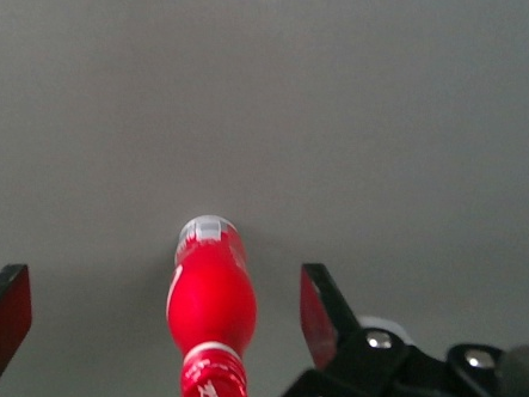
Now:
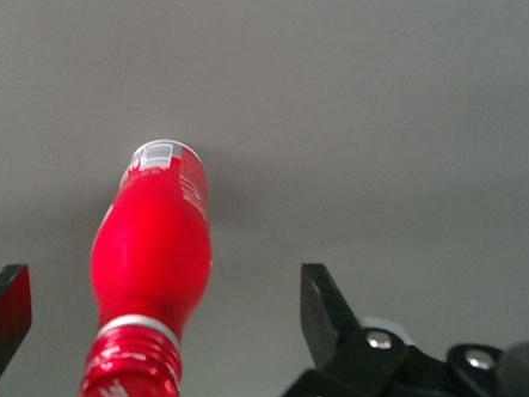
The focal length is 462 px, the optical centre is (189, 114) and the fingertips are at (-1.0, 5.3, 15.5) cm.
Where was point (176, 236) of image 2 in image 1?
[233, 291]
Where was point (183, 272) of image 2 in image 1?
[238, 316]
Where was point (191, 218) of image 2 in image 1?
[240, 276]
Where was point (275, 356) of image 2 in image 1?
out of view
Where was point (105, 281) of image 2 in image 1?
[183, 323]
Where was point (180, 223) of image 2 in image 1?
[235, 282]
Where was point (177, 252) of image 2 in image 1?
[234, 302]
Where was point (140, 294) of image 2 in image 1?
[211, 329]
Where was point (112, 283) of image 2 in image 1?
[189, 324]
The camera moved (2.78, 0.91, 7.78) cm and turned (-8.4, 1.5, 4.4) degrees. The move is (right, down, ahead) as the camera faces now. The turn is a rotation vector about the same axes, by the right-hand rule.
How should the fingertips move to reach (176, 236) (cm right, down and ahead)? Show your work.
Same point in image 1: (233, 291)
Lens distortion: small
With the camera's turn undone = (233, 291) rotated by (8.4, -1.5, -4.4) degrees = (230, 213)
Parallax in x = 230 − 176 = 54 px
Pixels from centre = 230 − 189 = 41 px
Depth = (focal length × move right − pixels from centre × move ahead) / parallax = (462 × 2.78 − 41 × 7.78) / 54 = (1284.36 − 318.98) / 54 = 965.38 / 54 = 17.9 cm
Right of the camera = (x − centre x) × depth / focal length = (176 − 189) × 17.9 / 462 = -0.5 cm
Down from the camera = (y − centre y) × depth / focal length = (236 − 114) × 17.9 / 462 = 4.7 cm
From the fingertips = (right, down, depth) − fingertips = (-0.5, 4.7, 17.9) − (-1.0, 5.3, 15.5) = (0.5, -0.6, 2.4) cm
Between the fingers? no
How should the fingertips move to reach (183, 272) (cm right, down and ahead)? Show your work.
Same point in image 1: (238, 316)
Lens distortion: small
With the camera's turn undone = (238, 316) rotated by (8.4, -1.5, -4.4) degrees = (236, 236)
Parallax in x = 236 − 183 = 53 px
Pixels from centre = 236 − 189 = 47 px
Depth = (focal length × move right − pixels from centre × move ahead) / parallax = (462 × 2.78 − 47 × 7.78) / 53 = (1284.36 − 365.66) / 53 = 918.7 / 53 = 17.3 cm
Right of the camera = (x − centre x) × depth / focal length = (183 − 189) × 17.3 / 462 = -0.2 cm
Down from the camera = (y − centre y) × depth / focal length = (272 − 114) × 17.3 / 462 = 5.9 cm
From the fingertips = (right, down, depth) − fingertips = (-0.2, 5.9, 17.3) − (-1.0, 5.3, 15.5) = (0.8, 0.6, 1.8) cm
Between the fingers? no
